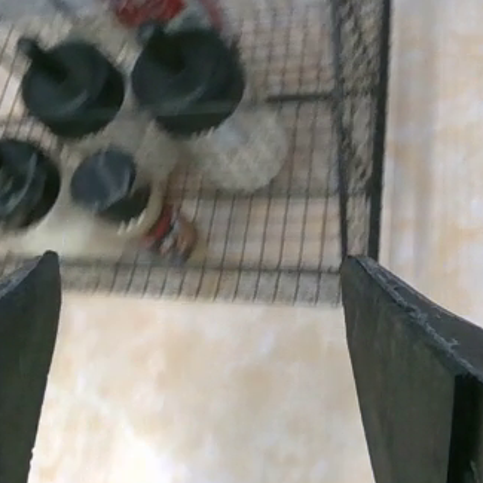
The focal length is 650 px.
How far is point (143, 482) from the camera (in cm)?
41.8
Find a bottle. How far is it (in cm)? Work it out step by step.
Location: (187, 82)
Edges: (173, 134), (243, 73)
Size in pixels = √((243 − 173)² + (134 − 73)²) = 93 px
Physical size ≈ 5.3 cm
Distance from the camera = focal length × physical size ÷ size in pixels = 650 × 5.3 ÷ 93 = 37.0 cm
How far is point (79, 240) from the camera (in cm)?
39.8
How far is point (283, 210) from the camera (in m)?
0.450
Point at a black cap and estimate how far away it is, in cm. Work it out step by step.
Location: (75, 82)
Edges: (21, 89), (124, 89)
Size in pixels = 124 − 21 = 103 px
Physical size ≈ 6.1 cm
Distance from the camera = focal length × physical size ÷ size in pixels = 650 × 6.1 ÷ 103 = 38.5 cm
